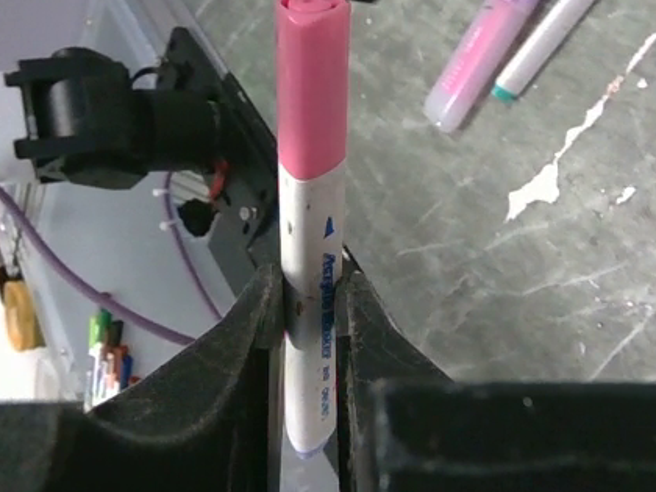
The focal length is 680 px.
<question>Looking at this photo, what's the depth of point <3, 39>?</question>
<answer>About 70.8 cm.</answer>
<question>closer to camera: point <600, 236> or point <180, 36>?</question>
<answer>Point <600, 236>.</answer>
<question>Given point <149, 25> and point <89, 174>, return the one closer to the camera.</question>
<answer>Point <89, 174>.</answer>
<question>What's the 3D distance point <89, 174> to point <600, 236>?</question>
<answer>About 31.5 cm.</answer>
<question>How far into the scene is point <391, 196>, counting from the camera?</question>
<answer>About 39.7 cm.</answer>
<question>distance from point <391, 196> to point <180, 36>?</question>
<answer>About 27.0 cm.</answer>
